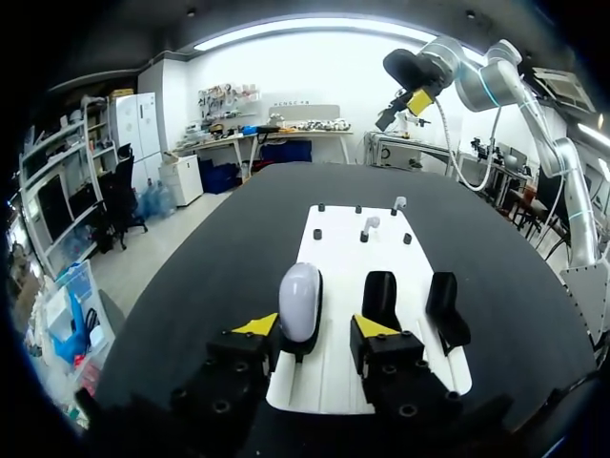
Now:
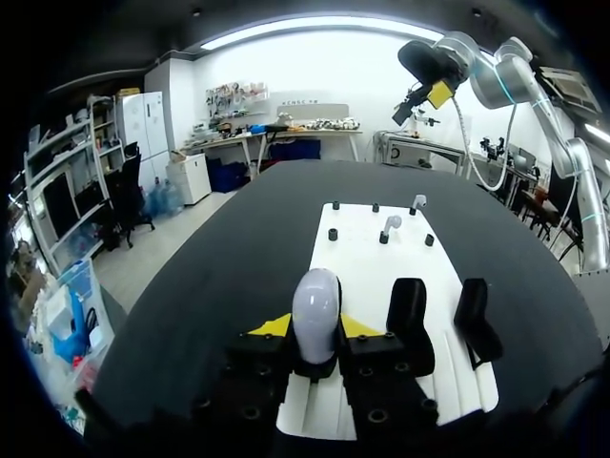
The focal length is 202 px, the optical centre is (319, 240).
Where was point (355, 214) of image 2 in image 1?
[339, 215]
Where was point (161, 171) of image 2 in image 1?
[154, 172]
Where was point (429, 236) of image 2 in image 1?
[407, 235]
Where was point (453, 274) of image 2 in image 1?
[429, 270]
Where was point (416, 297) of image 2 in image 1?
[386, 287]
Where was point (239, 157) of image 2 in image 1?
[231, 158]
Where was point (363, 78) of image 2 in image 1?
[354, 79]
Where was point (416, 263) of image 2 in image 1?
[393, 260]
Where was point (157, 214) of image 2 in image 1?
[150, 216]
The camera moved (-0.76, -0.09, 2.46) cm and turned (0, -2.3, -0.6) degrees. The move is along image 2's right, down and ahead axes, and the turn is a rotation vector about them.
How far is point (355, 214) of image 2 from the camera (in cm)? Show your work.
Same point in image 1: (339, 215)
Lens distortion: small
Without the rotation = (339, 215) rotated by (0, 2.3, 0.6) degrees = (347, 215)
Disparity in x = 347 - 355 = -8 px, too small to triangulate
Depth by eye ≈ 28.8 cm
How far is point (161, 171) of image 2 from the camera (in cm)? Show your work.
Same point in image 1: (154, 172)
Lens distortion: too large to triangulate
Depth by eye ≈ 228.1 cm
